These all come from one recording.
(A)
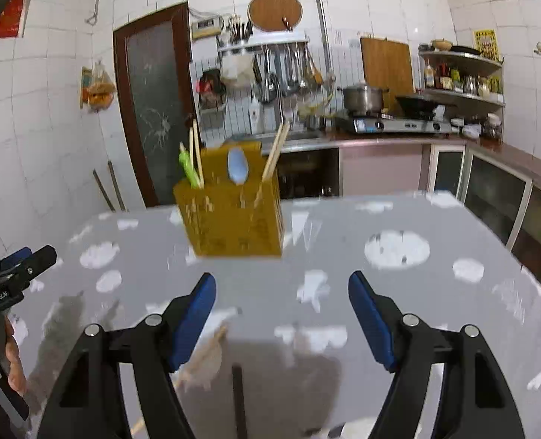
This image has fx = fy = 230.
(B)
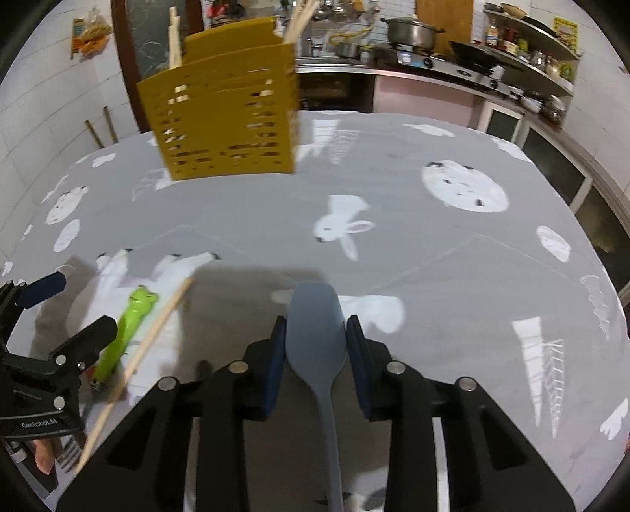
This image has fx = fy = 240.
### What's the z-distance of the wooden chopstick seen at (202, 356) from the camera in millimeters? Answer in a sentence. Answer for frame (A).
The wooden chopstick seen at (202, 356) sits about 217 millimetres away.

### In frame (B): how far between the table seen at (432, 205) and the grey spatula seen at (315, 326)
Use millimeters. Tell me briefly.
Somewhere around 157 millimetres.

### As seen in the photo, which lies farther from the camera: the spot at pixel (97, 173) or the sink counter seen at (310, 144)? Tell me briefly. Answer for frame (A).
Farther: the spot at pixel (97, 173)

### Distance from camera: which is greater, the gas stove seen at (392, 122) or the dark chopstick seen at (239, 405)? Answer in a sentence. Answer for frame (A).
The gas stove is the more distant one.

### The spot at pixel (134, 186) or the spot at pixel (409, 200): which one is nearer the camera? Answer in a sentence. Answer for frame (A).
The spot at pixel (409, 200) is nearer the lens.

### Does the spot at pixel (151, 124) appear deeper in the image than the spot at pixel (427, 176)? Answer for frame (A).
Yes.

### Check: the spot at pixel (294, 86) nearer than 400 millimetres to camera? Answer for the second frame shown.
Yes.

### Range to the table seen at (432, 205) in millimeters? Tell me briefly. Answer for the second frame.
About 198 millimetres from the camera.

